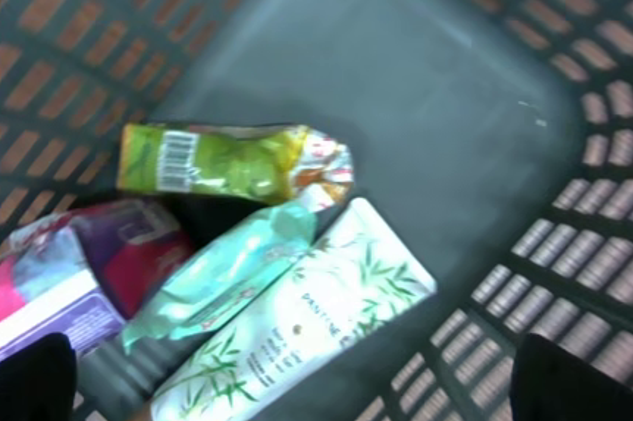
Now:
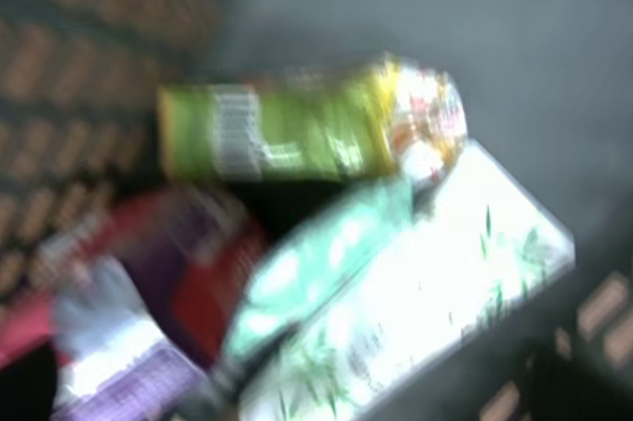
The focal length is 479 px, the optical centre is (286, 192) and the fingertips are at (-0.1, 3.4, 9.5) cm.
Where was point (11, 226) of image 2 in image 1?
out of view
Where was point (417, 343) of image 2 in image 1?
[304, 348]
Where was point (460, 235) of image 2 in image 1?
[346, 263]
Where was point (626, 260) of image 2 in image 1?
[467, 293]
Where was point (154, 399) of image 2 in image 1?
[81, 338]
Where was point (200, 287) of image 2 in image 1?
[132, 263]
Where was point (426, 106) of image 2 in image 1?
[324, 159]
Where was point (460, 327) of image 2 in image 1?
[339, 339]
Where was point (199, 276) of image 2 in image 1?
[132, 255]
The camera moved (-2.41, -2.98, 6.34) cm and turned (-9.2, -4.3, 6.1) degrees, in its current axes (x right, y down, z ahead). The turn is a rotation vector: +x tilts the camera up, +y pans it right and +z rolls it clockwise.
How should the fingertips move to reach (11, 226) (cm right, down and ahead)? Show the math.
Match in image 1: out of view, so can't triangulate
Estimated depth ≈ 20.6 cm
Right of the camera ≈ -12.0 cm
Down from the camera ≈ 1.5 cm
Offset = (right, down, depth) - fingertips = (-12.0, 1.5, 20.6) - (-0.1, 3.4, 9.5) = (-11.9, -1.9, 11.1) cm
If I closed now, would that point be between the fingertips? no
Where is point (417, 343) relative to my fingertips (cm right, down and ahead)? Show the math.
Match in image 1: (304, 348)
Lens distortion: small
Corrected for the turn = (304, 348) rotated by (9.2, 4.3, -6.1) degrees = (351, 263)
Shift in y = 263 - 343 = -80 px
Pixels from centre = 263 - 192 = 71 px
Depth = (focal length × move down - pixels from centre × move ahead) / shift = (479 × (-2.98) - 71 × 6.34) / (-80) = (-1427.42 - 450.14) / (-80) = -1877.56 / (-80) = 23.5 cm
Right of the camera = (x - centre x) × depth / focal length = (417 - 286) × 23.5 / 479 = 6.4 cm
Down from the camera = (y - centre y) × depth / focal length = (343 - 192) × 23.5 / 479 = 7.4 cm
Offset = (right, down, depth) - fingertips = (6.4, 7.4, 23.5) - (-0.1, 3.4, 9.5) = (6.5, 4.0, 14.0) cm
If I closed now, would that point be between the fingertips? no
